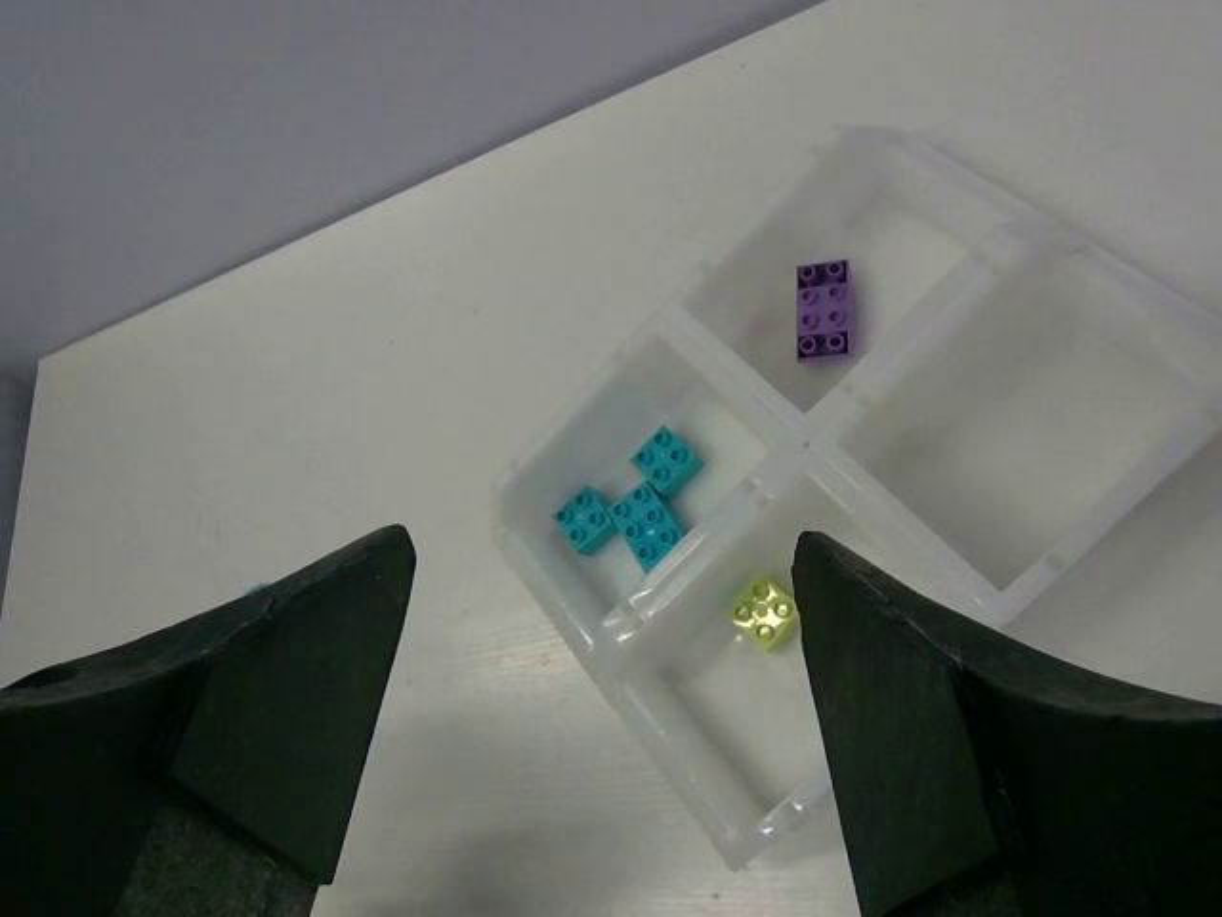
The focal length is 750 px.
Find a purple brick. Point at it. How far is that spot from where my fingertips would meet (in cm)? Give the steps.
Where the fingertips would meet: at (599, 547), depth ~ 14.9 cm
Purple brick: at (825, 285), depth ~ 44.7 cm
Forward = object depth - fingertip depth = 44.7 - 14.9 = 29.8 cm
Right of the fingertips ~ 12.5 cm
Down from the fingertips ~ -11.9 cm
Distance = sqrt(forward**2 + right**2 + down**2) = sqrt(29.8**2 + 12.5**2 + (-11.9)**2) = 34.4 cm
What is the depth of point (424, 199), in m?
0.639
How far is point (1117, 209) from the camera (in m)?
0.410
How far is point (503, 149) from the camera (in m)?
0.616
